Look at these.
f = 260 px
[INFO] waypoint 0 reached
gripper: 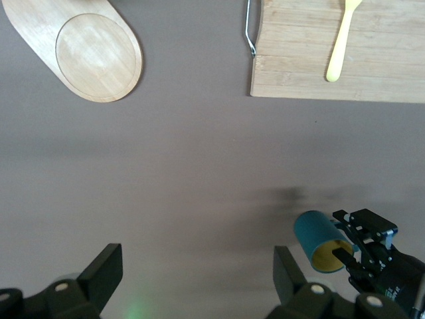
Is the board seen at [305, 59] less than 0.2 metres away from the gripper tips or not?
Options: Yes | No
No
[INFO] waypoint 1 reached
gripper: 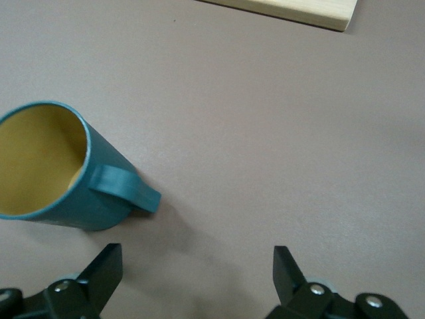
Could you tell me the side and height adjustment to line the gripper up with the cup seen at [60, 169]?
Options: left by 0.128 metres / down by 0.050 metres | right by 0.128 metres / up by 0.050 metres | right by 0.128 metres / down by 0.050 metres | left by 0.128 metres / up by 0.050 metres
left by 0.128 metres / up by 0.050 metres
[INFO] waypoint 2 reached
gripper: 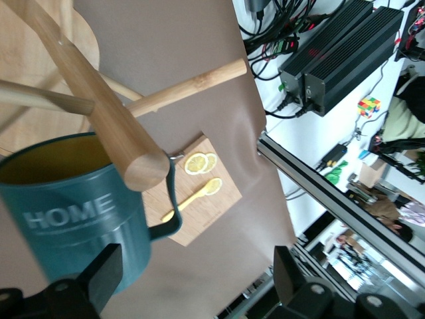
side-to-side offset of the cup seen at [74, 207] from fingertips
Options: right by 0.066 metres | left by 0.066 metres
left by 0.066 metres
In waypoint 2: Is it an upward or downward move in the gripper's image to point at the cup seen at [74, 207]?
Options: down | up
up
